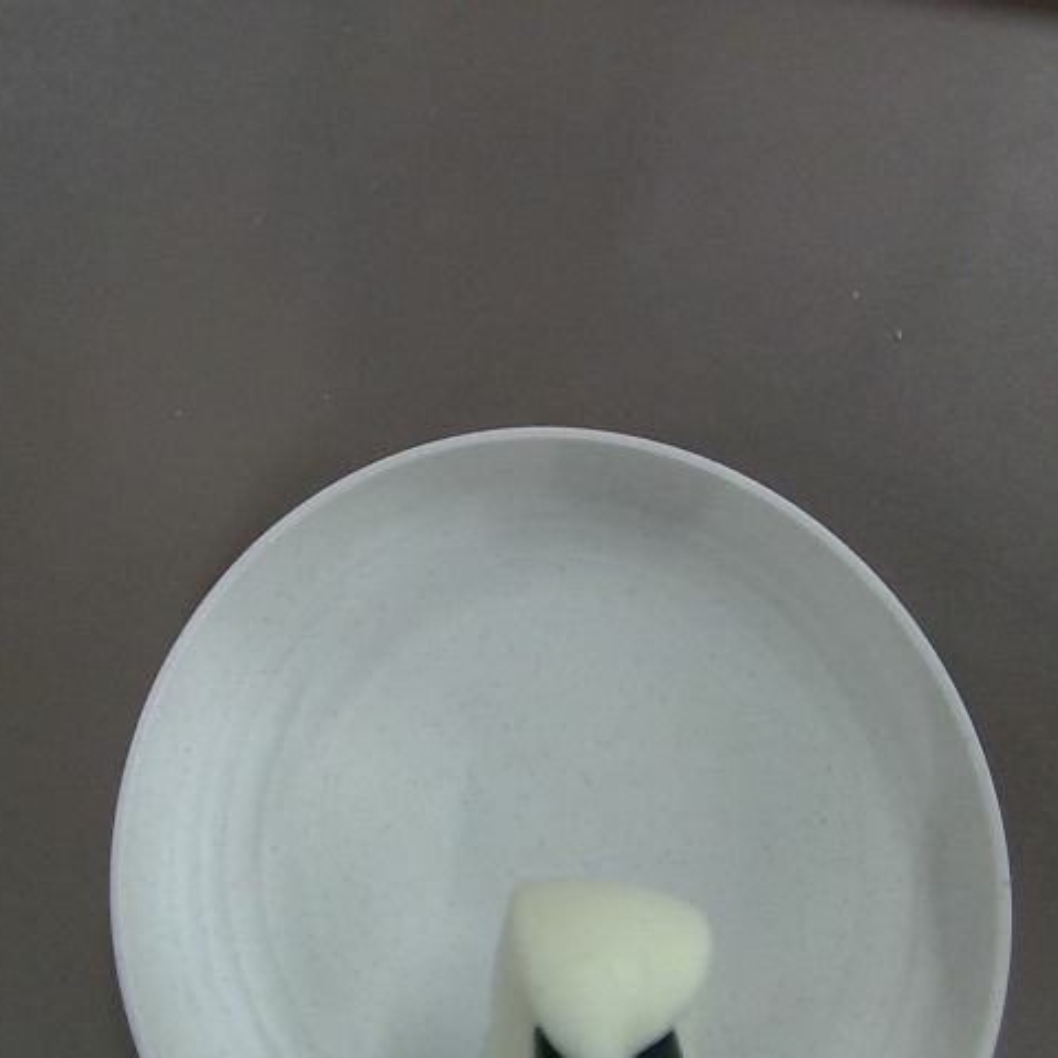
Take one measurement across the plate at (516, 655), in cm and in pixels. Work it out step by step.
Physical size ≈ 19.2 cm
Opposite edges: (135, 742), (977, 742)
Apparent size = 977 - 135 = 842 px
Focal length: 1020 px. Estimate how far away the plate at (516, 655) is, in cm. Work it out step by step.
Distance from the camera = focal length · physical size / apparent size = 1020 · 19.2 / 842 = 23.3 cm
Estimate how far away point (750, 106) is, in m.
0.273
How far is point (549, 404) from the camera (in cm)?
27.0
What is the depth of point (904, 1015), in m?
0.218
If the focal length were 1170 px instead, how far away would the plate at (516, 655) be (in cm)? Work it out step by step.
Distance from the camera = focal length · physical size / apparent size = 1170 · 19.2 / 842 = 26.7 cm
